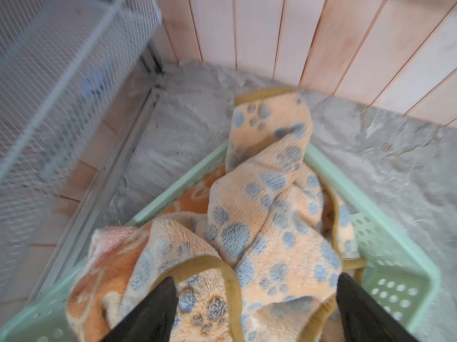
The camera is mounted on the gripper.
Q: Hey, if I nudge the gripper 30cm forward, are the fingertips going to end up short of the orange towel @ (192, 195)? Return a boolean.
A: false
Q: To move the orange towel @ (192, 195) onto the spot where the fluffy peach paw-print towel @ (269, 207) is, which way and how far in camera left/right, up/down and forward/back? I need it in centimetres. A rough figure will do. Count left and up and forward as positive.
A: [-8, -1, -3]
